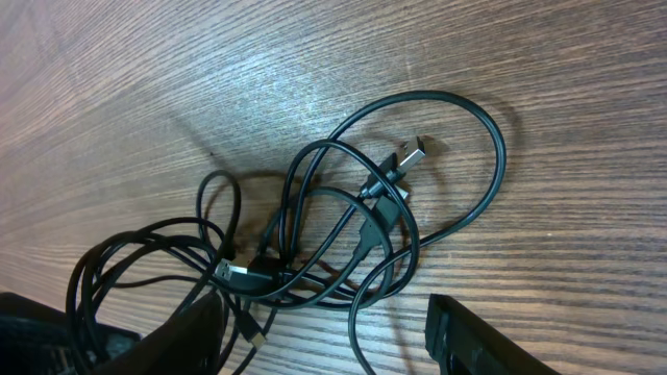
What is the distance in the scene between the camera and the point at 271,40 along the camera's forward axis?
17.1 centimetres

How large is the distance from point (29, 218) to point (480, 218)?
0.504m

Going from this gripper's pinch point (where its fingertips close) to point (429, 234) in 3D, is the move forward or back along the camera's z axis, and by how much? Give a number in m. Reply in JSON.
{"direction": "forward", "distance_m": 0.056}

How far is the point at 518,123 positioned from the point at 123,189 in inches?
11.27

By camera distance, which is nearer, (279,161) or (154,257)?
(279,161)

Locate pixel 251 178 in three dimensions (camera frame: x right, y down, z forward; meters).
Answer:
(-0.046, -0.005, 0.199)

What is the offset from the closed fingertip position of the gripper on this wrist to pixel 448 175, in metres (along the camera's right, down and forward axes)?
(0.049, -0.039, 0.046)

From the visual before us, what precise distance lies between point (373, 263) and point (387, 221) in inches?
1.11

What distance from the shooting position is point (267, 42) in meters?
0.173

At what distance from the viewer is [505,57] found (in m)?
0.121

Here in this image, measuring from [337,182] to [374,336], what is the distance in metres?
0.085

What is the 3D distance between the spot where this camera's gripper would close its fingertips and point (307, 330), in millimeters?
121

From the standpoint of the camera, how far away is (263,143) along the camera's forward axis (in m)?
0.189

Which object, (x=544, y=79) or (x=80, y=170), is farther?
(x=80, y=170)

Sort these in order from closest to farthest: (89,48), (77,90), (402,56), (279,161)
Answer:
(402,56) < (279,161) < (89,48) < (77,90)

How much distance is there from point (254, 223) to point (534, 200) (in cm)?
14.7

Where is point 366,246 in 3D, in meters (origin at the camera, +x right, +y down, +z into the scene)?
(0.017, 0.028, 0.159)

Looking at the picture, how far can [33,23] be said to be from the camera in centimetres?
29.5

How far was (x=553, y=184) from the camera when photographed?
0.122m

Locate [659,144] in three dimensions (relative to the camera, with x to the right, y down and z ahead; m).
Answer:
(0.103, -0.013, 0.105)

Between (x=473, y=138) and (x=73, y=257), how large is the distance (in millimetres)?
417

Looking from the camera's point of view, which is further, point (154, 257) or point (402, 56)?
point (154, 257)

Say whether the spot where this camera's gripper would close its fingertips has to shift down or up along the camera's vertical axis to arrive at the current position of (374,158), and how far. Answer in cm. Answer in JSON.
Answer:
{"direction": "up", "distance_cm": 4.8}

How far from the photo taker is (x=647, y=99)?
0.342 feet

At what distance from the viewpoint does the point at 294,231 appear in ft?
0.603

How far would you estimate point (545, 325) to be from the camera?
0.134 metres

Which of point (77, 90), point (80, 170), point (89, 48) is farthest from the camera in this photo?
point (80, 170)
